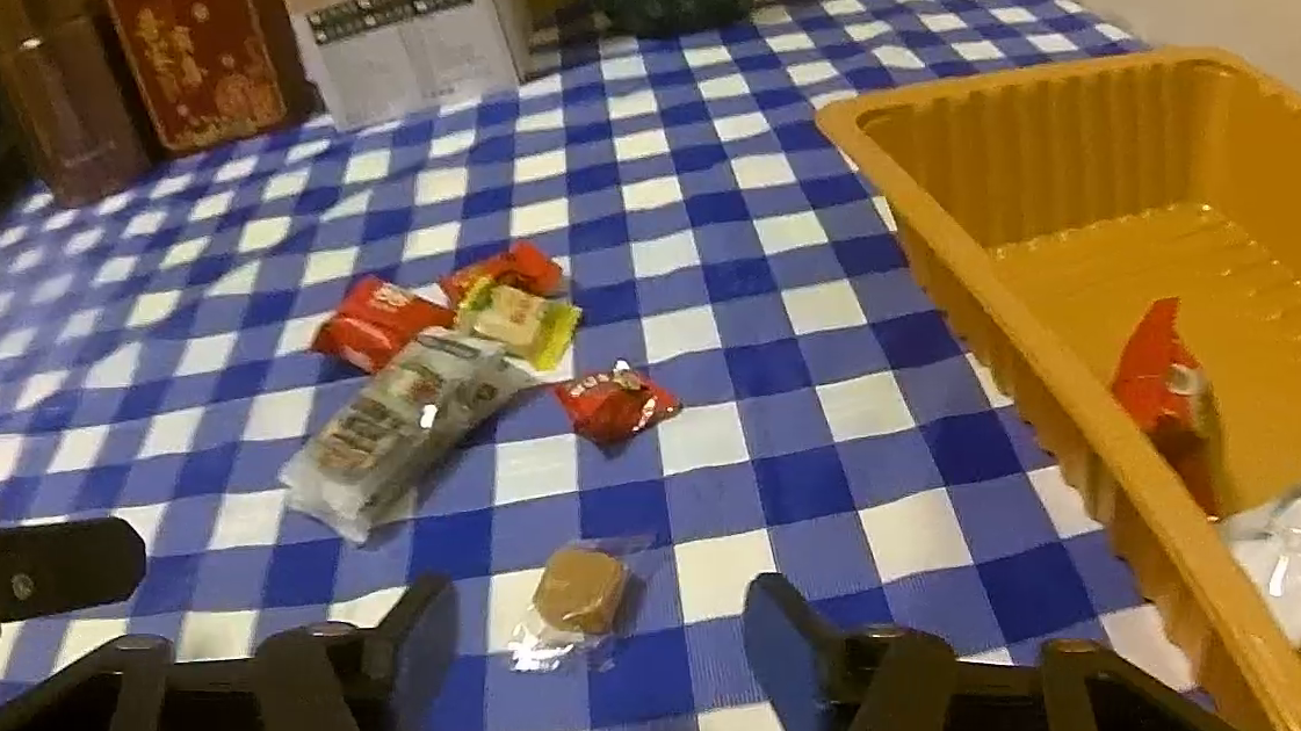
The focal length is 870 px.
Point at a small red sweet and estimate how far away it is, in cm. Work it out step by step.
Pixel: (616, 403)
Edge pixels: (602, 372), (637, 436)
Size in the image = √((637 − 602)² + (436 − 372)²) = 73 px
Physical size ≈ 2.4 cm
Distance = focal length × physical size / size in the image = 870 × 2.4 / 73 = 28.6 cm
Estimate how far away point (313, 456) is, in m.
0.28
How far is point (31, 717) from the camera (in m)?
0.07
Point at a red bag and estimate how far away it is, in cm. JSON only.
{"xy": [1159, 382], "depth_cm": 17.7}
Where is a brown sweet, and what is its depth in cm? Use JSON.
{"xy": [582, 587], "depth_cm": 23.1}
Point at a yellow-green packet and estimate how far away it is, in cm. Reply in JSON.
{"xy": [515, 318], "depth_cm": 32.8}
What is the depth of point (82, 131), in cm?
55.0
